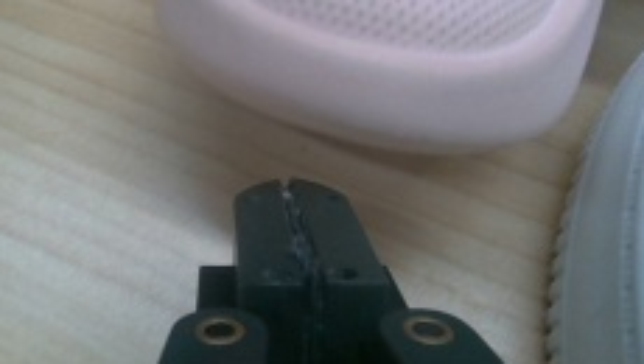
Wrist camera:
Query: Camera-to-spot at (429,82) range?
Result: 0.106 m.
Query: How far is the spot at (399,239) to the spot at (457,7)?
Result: 0.051 m.
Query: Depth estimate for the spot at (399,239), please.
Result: 0.138 m.
